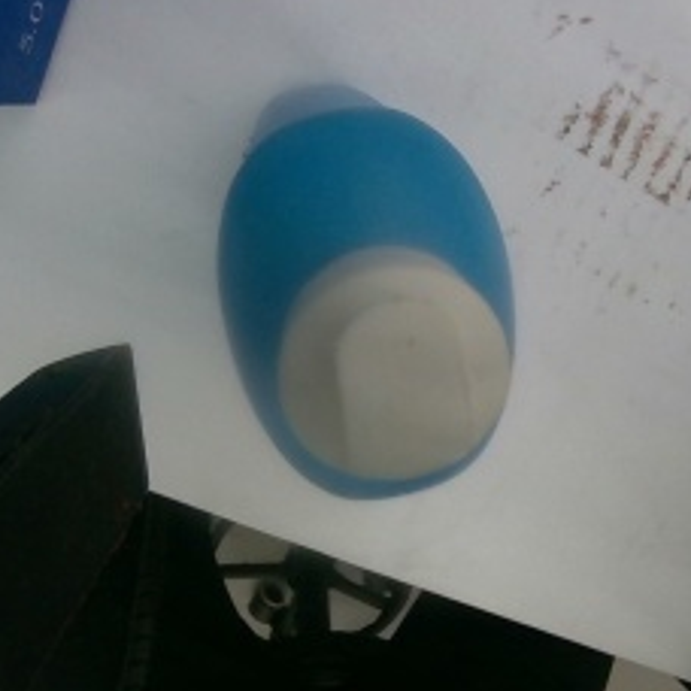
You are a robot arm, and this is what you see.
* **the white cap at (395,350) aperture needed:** 3 centimeters
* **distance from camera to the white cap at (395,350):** 8 centimeters
